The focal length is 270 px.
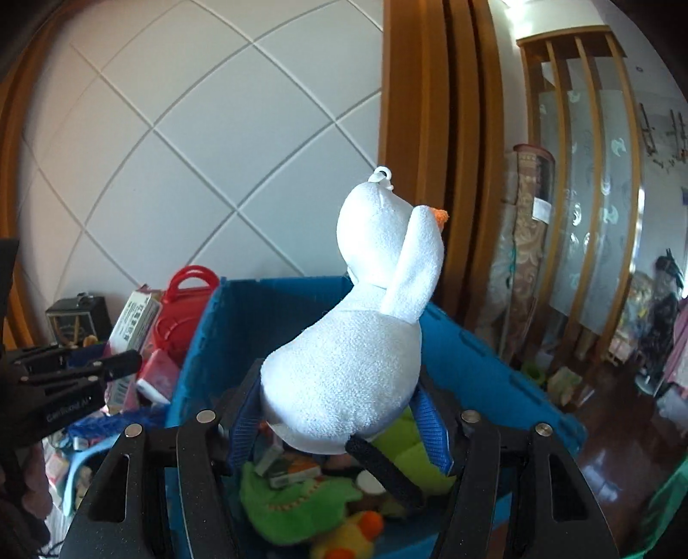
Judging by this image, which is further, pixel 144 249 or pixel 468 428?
pixel 144 249

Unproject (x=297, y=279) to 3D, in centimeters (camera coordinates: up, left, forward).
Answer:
(3.3, 9.2, 58.9)

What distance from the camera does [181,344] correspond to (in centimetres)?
58.5

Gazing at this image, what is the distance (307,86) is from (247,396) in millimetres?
885

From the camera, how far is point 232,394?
8.8cm

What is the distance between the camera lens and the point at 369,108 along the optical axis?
71.7 centimetres

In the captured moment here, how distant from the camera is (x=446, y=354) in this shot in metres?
0.404

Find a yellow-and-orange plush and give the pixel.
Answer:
(348, 538)

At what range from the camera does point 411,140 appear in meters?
0.687

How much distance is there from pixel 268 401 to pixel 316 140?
0.815 m

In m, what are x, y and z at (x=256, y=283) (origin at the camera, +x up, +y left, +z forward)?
(0.023, 0.180, 0.568)

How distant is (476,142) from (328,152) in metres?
0.500

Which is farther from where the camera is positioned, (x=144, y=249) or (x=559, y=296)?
(x=559, y=296)

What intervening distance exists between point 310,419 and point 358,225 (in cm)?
8.2

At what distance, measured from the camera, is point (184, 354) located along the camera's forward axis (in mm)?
595

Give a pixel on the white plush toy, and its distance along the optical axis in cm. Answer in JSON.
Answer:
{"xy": [357, 344], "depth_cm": 9.7}

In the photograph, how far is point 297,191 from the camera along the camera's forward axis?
0.771 metres

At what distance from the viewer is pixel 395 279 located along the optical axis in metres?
0.109

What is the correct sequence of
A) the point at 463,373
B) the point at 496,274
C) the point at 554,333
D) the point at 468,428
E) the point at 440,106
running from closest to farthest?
1. the point at 468,428
2. the point at 463,373
3. the point at 440,106
4. the point at 496,274
5. the point at 554,333
